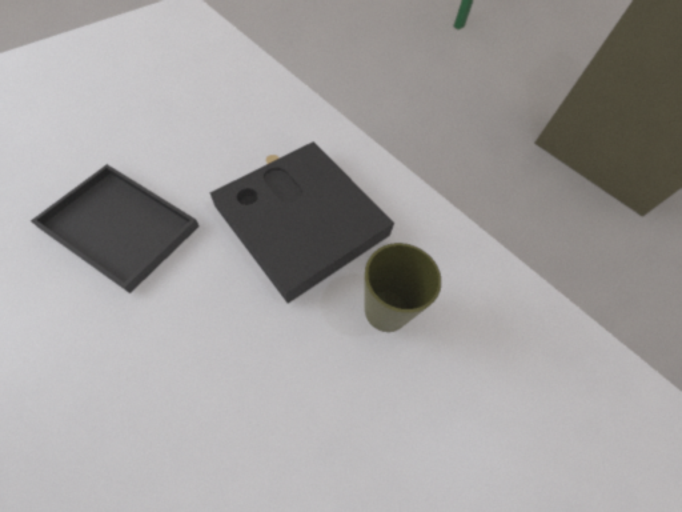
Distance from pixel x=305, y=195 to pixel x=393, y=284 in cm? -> 14.8
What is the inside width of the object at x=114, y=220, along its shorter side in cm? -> 9.6
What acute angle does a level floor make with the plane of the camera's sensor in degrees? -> 30
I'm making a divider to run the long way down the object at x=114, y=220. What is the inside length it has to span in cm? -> 13.8
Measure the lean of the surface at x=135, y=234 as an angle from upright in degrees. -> 90
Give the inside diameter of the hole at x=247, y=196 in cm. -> 2.5
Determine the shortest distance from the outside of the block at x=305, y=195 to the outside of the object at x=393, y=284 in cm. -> 4.2
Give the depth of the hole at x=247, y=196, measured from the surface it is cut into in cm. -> 1.4
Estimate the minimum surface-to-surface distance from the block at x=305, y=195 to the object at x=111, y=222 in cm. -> 2.8
